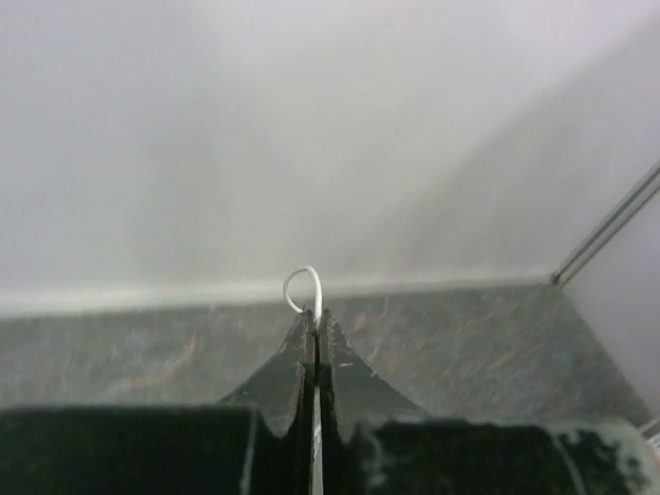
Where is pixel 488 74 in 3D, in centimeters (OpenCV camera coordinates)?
(19.6, -21.4, 59.8)

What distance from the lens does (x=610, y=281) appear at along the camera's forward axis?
94.2 centimetres

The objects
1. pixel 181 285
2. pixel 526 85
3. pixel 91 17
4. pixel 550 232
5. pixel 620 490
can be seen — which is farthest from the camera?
pixel 550 232

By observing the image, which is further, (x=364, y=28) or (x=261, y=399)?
(x=364, y=28)

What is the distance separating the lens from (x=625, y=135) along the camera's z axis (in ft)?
2.511

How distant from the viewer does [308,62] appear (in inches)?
20.35

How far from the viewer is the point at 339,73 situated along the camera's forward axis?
538 mm

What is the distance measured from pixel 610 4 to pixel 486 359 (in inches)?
21.11

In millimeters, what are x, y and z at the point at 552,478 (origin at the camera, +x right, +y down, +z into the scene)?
(15, 15, 31)

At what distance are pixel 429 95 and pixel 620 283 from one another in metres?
0.608

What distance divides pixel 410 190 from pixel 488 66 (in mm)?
200

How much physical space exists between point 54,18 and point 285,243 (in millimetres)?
398

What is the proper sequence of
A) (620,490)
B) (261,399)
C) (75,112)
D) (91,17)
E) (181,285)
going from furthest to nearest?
(181,285)
(75,112)
(91,17)
(261,399)
(620,490)

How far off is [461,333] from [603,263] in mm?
367

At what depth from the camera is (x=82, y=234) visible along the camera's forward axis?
591 mm

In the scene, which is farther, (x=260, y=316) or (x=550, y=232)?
(x=550, y=232)

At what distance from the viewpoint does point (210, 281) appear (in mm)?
729

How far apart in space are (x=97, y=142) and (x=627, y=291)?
3.063 ft

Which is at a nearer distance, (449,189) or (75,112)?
(75,112)

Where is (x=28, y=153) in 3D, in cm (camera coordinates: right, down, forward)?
(-31.8, -9.9, 49.7)

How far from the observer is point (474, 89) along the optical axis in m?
0.610

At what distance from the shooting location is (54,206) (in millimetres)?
552

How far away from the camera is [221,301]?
731 millimetres
